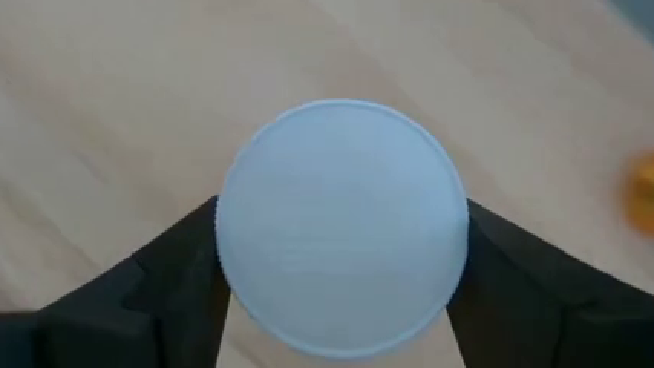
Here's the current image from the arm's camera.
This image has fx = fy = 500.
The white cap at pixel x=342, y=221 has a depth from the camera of 90 mm.
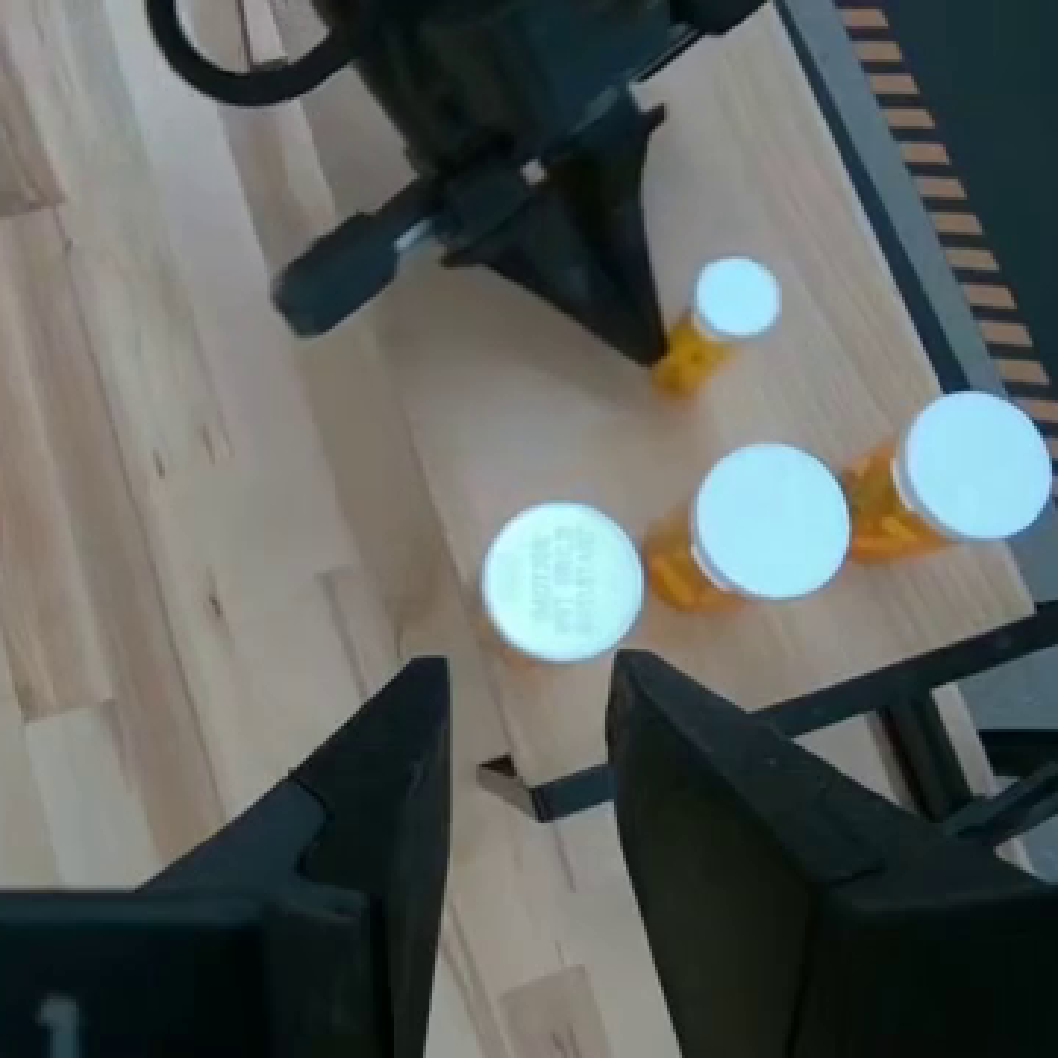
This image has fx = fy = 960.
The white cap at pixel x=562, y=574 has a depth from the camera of 267 mm.
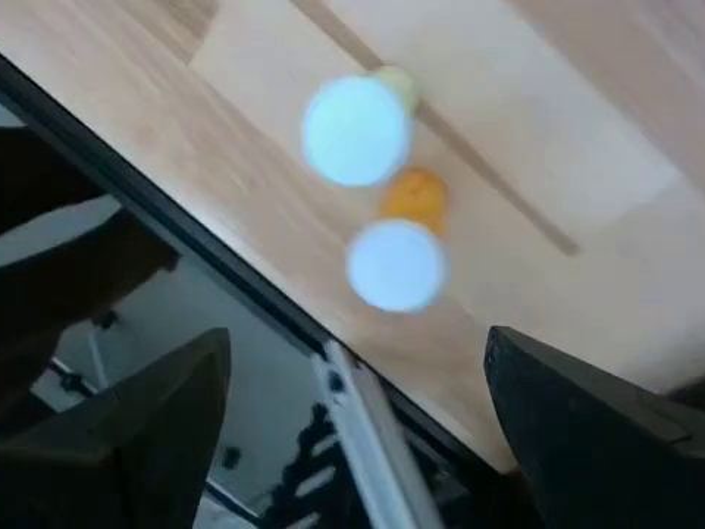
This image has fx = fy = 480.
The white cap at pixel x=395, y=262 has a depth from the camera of 124 mm.
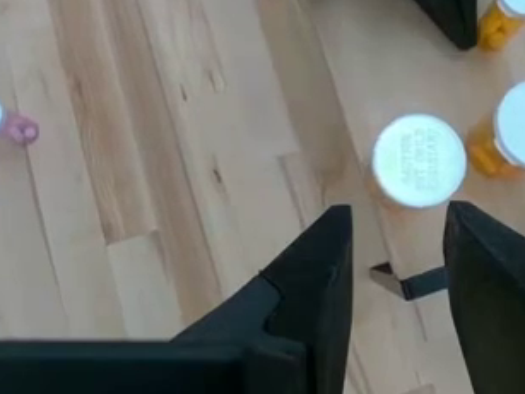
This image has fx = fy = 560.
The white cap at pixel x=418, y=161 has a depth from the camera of 266 mm.
